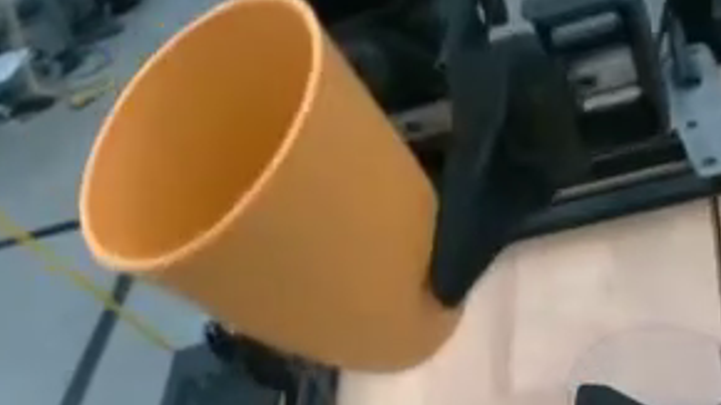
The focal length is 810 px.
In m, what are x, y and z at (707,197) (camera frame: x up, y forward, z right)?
(0.003, 0.602, 0.258)

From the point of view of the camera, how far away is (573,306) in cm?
55.7

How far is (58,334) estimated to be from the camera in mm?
2449

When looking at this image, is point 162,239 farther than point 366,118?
Yes

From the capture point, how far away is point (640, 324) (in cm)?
52.4

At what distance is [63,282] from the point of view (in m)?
2.701

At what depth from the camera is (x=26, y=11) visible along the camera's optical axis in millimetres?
4549

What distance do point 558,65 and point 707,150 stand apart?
430 mm

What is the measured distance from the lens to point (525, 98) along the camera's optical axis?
0.792ft

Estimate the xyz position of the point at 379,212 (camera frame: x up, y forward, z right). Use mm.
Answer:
(-3, 189, 4)

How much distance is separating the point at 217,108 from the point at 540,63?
0.307ft

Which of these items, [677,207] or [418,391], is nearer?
[418,391]

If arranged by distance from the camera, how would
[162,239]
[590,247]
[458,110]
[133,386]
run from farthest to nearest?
[133,386], [590,247], [458,110], [162,239]

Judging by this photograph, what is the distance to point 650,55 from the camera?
24.7 cm

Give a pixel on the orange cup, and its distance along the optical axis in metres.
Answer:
(267,185), 0.164 metres

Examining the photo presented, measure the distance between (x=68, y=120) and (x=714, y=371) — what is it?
3.879 meters

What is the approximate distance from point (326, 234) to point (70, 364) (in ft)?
7.562

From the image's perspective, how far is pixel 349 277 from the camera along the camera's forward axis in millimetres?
191
